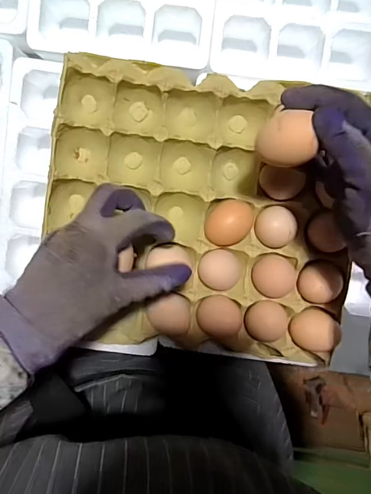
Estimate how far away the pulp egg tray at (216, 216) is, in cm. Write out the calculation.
Edges: (206, 74), (206, 350)
Actual size ≈ 27.4 cm
Size in the image = 350 - 74 = 276 px
Focal length ≈ 410 px
Depth = focal length · actual size / size in the image = 410 · 27.4 / 276 = 40.7 cm
